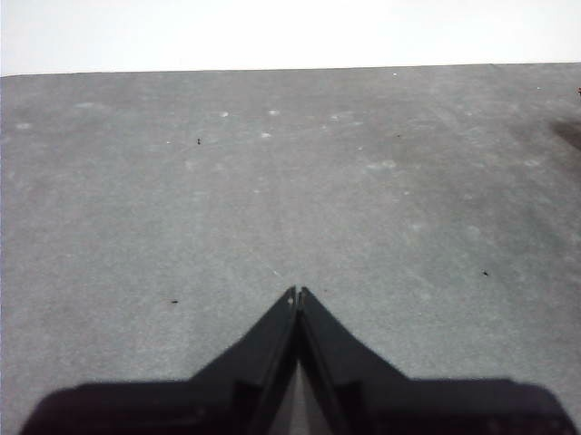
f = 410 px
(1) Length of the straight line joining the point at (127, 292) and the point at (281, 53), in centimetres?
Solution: 51.7 centimetres
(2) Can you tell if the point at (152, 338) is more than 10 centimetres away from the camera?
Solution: yes
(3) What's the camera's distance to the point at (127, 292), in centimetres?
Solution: 27.5 centimetres
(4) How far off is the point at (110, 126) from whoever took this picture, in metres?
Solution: 0.489 metres
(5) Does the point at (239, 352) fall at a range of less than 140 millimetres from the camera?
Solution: yes
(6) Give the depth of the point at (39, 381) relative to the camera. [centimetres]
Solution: 22.2 centimetres
